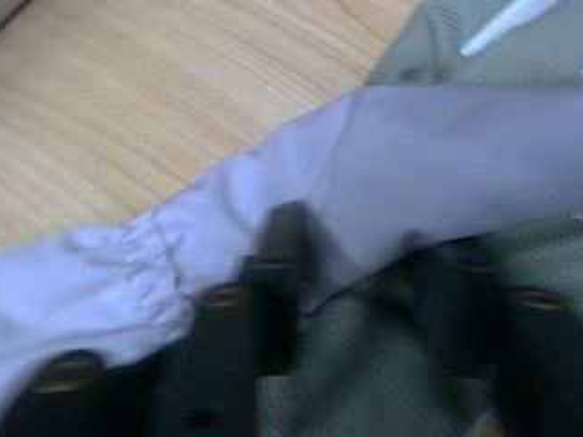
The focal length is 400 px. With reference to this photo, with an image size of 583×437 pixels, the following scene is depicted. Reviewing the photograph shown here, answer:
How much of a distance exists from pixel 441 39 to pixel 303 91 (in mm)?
51

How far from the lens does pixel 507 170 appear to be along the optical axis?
7.8cm

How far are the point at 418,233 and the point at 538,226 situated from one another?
0.030 m

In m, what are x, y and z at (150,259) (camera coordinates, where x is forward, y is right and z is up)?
(0.118, -0.041, -0.012)

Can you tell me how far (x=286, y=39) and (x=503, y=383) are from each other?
140 mm

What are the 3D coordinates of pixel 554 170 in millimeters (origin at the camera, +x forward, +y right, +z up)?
(75, 52, 10)

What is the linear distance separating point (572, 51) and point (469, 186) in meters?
0.063

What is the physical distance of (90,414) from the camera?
2.12 inches

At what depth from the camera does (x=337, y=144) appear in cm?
9.7

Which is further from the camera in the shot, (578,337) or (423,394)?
(423,394)

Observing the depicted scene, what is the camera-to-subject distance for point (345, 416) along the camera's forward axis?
0.285 ft

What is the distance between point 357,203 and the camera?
0.299 ft

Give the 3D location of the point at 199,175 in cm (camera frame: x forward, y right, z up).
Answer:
(14.4, -3.3, 1.5)

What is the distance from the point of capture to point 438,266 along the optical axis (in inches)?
3.11

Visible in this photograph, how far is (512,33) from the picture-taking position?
115 mm

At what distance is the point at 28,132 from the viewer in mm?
168

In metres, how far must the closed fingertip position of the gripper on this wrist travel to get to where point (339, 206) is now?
0.021

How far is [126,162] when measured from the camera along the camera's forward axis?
15.3 centimetres

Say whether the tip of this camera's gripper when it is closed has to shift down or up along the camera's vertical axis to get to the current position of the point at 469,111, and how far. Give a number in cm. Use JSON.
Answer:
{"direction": "up", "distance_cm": 3.0}

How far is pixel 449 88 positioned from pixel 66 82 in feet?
0.516

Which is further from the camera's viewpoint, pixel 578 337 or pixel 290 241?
pixel 290 241

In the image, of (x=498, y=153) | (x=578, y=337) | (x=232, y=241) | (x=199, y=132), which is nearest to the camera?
(x=578, y=337)

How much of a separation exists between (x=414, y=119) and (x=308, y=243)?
0.126 feet

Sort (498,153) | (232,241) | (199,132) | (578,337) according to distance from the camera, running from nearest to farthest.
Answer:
(578,337)
(498,153)
(232,241)
(199,132)

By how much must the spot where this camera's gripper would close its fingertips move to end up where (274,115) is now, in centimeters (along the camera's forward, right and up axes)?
(3.4, -2.3, 4.4)

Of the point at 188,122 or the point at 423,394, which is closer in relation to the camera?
the point at 423,394

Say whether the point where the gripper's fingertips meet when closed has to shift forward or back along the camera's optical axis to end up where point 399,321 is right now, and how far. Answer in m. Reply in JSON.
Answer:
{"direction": "back", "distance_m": 0.020}
